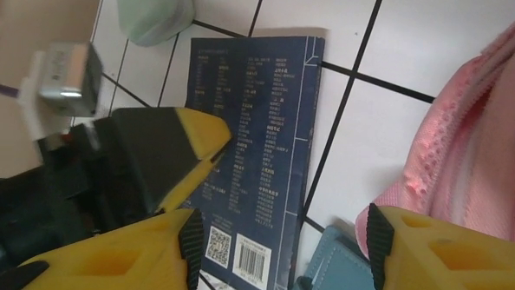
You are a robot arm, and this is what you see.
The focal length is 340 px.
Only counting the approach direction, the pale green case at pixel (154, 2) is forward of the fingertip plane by 23.2cm.
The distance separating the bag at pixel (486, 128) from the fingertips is 11.5cm.
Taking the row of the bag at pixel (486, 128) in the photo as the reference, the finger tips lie below it.
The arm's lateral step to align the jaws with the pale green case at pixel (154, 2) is 10.8cm to the left.
